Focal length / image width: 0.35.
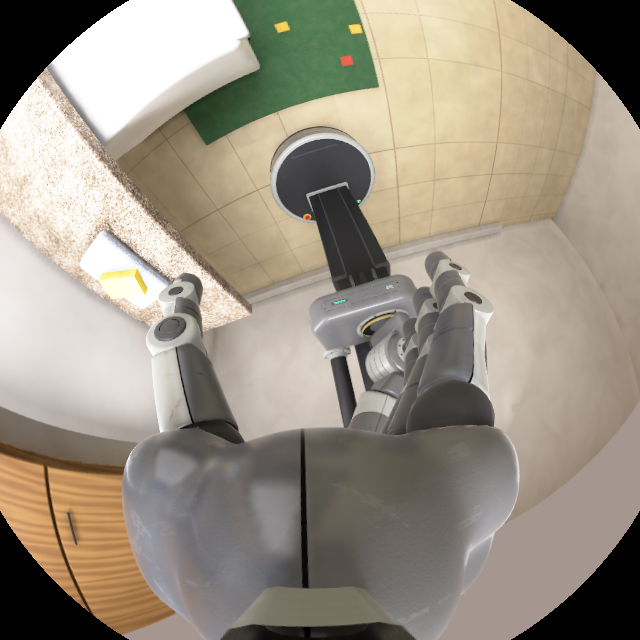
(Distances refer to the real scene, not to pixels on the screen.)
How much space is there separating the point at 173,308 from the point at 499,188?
8.180ft

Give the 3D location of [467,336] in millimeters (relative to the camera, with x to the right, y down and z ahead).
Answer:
(47, 5, 61)

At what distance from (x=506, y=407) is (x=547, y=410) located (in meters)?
0.449

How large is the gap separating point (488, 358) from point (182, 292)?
1.905m

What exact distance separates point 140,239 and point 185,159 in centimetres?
96.8

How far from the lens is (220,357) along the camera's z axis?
208.0cm

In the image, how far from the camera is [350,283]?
2.627ft

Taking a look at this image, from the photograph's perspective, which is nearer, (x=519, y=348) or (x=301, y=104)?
(x=301, y=104)

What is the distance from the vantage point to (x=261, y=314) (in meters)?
2.161

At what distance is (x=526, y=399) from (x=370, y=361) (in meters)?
1.666

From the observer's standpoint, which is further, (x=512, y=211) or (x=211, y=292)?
(x=512, y=211)

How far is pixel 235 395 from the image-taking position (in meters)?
1.852

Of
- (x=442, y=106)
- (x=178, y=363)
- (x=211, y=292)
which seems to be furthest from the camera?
(x=442, y=106)

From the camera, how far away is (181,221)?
1318mm

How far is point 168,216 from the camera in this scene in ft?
4.081

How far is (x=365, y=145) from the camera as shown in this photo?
1102 millimetres

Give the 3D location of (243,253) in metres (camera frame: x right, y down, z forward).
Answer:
(-0.639, -0.555, 1.746)

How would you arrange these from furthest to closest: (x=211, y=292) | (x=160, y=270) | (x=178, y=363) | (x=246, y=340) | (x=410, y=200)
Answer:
(x=246, y=340), (x=410, y=200), (x=211, y=292), (x=160, y=270), (x=178, y=363)

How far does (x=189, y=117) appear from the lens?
71.3cm

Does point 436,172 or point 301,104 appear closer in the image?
point 301,104

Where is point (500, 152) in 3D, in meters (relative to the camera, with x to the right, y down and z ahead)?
(1.486, -1.379, 1.041)

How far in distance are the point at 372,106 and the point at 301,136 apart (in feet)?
1.679

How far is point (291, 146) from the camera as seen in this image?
0.868 m
